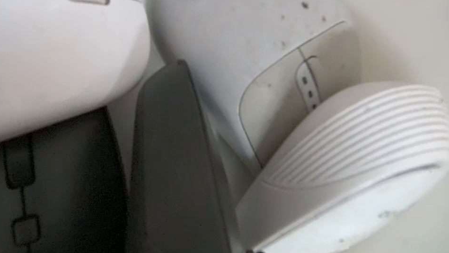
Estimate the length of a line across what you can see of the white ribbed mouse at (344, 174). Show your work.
Physical span ≈ 4.0 cm
Opposite edges: (304, 119), (382, 225)
Span in the image = √((382 - 304)² + (225 - 119)²) = 132 px
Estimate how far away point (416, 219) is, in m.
0.12
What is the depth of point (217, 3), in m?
0.10
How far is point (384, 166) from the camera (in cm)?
8.6
